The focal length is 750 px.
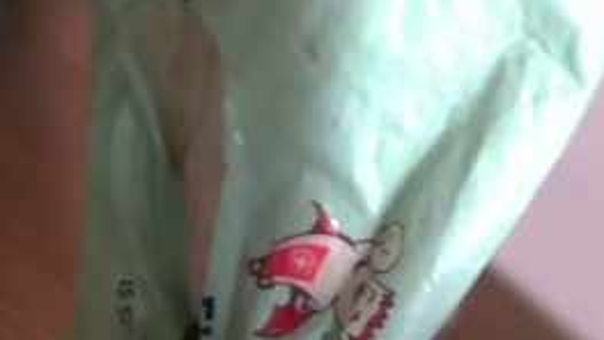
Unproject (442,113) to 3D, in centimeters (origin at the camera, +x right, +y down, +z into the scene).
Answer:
(1.4, -0.6, 7.4)

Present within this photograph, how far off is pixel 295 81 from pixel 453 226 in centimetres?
2.0

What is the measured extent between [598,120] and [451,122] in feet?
2.039

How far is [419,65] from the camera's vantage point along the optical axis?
73 millimetres

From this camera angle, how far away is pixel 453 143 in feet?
0.244

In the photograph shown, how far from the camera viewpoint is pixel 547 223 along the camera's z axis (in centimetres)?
76.7

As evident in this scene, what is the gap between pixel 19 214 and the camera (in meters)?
0.485

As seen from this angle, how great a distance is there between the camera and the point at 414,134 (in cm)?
7.4

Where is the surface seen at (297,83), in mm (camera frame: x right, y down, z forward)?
(-1, -8, 72)

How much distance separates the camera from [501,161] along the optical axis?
0.074 metres

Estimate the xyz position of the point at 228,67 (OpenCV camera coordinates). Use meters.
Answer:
(-0.007, -0.010, 0.074)

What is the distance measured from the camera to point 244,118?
73 mm

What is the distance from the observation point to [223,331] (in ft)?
0.243

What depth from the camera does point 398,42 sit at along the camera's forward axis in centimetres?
7.3

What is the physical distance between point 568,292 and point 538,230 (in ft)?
0.379

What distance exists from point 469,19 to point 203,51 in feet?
0.089

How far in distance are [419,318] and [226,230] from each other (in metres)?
0.020
